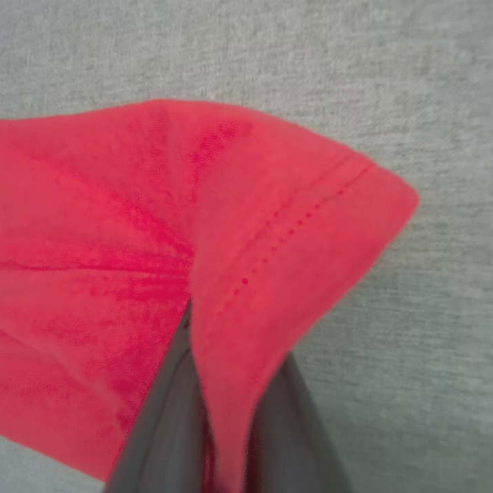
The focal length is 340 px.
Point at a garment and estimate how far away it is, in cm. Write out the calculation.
Location: (31, 235)
Opposite edges: (69, 464), (105, 109)
Apparent size = √((105 - 69)² + (464 - 109)²) = 357 px
Real size ≈ 13.8 cm
Depth = focal length · real size / apparent size = 340 · 13.8 / 357 = 13.1 cm
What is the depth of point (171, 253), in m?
0.112
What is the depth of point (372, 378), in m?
0.091
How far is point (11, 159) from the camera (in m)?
0.137
